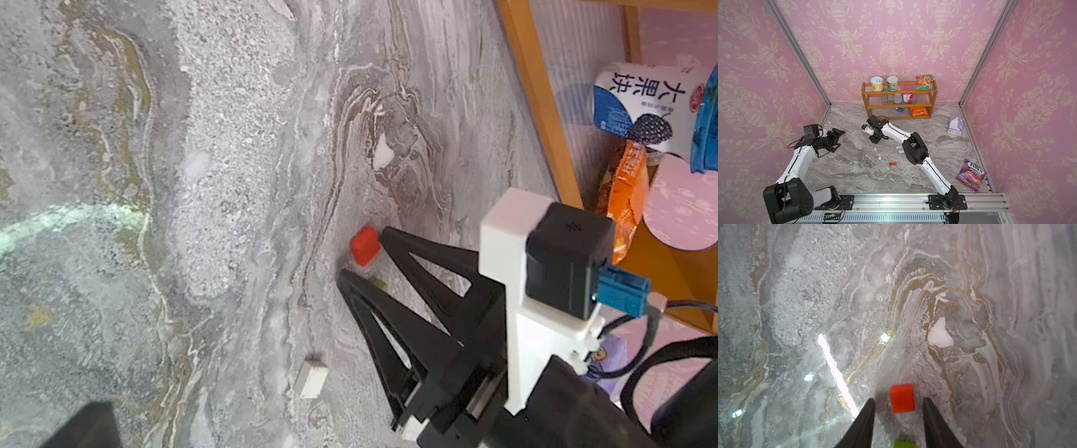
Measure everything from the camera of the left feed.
**Give the depth of the cap near column 363, row 244 relative to the camera. Use centimeters. Answer in JSON.**
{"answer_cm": 31.9}

**How far is the point at column 571, row 435 from where the picture was taken (centimeters)? Answer in JSON.**
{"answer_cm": 10.5}

**What's the distance from my viewpoint to the point at column 517, row 206 (centimeters)? Answer in JSON.**
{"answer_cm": 22.2}

**Okay, how far behind the point at column 264, row 232 does the point at column 440, row 272 sit (centimeters)? Answer in JSON.**
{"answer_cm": 15.6}

